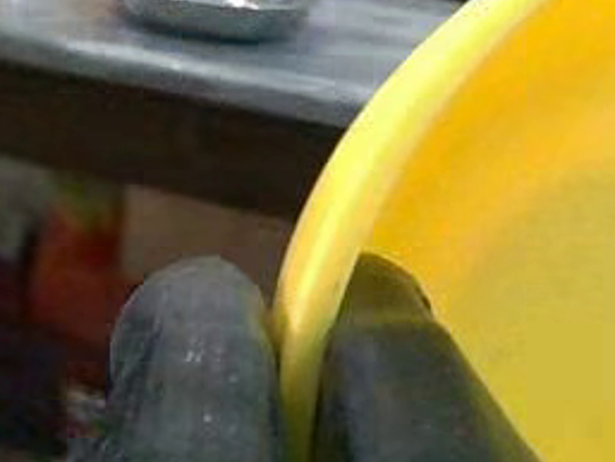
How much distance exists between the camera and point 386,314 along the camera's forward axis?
78 mm

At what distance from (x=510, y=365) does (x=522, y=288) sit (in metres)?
0.010

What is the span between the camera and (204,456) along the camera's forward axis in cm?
6.1

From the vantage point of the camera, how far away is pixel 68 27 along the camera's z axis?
2.057 ft

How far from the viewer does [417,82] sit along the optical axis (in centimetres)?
7.7

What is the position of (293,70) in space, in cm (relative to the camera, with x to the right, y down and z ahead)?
(-1.0, -10.3, 62.6)

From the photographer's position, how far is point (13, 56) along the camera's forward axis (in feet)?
1.987

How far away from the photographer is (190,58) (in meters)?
0.612

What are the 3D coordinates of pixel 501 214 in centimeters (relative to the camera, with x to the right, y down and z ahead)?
(2.4, -0.2, 12.6)

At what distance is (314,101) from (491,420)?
52.6 cm

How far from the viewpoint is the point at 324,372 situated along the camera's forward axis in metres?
0.075

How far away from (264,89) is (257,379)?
0.526 metres

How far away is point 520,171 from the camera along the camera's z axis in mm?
126

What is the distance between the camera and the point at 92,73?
23.67 inches

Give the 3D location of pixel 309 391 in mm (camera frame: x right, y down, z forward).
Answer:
(0, 13, 77)
